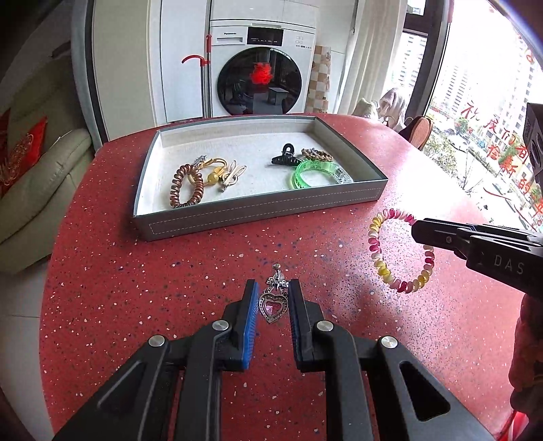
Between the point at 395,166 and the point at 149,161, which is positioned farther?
the point at 395,166

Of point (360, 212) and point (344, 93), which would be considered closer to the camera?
point (360, 212)

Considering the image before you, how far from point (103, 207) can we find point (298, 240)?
256 millimetres

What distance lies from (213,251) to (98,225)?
0.162 metres

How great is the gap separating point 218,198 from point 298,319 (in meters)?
0.176

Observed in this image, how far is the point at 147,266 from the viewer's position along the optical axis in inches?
6.60

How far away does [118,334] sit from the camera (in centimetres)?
12.4

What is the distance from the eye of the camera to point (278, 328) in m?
0.147

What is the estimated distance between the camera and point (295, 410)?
4.17 inches

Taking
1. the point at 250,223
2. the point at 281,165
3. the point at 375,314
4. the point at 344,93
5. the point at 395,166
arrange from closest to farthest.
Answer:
1. the point at 375,314
2. the point at 250,223
3. the point at 281,165
4. the point at 395,166
5. the point at 344,93

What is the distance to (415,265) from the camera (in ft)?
0.641

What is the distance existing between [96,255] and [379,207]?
350mm

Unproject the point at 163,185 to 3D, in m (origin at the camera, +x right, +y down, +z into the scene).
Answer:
(-0.141, -0.060, 0.238)

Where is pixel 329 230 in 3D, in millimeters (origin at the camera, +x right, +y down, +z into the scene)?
(59, -2, 216)

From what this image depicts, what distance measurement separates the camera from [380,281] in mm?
180

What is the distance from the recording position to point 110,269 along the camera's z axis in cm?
16.0

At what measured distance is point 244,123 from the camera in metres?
0.324

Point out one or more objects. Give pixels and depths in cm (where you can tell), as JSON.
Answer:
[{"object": "grey tray", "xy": [258, 212], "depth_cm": 20.4}, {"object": "braided band", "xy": [317, 154]}, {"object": "washing machine", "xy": [261, 67], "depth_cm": 89.4}, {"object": "green bangle", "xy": [317, 173]}, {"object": "brown coil tie", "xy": [185, 184]}, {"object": "sofa", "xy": [34, 189]}]
